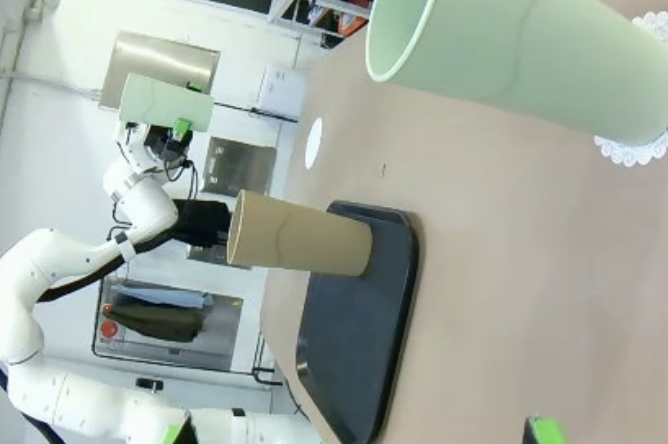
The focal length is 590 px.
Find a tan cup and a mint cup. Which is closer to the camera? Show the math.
Tan cup: pixel (275, 234), depth ≈ 64.1 cm
Mint cup: pixel (474, 25), depth ≈ 22.9 cm
Depths: 22.9 < 64.1
Closer: mint cup
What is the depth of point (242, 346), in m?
4.60
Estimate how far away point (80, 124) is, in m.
4.03
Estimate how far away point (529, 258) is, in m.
0.40
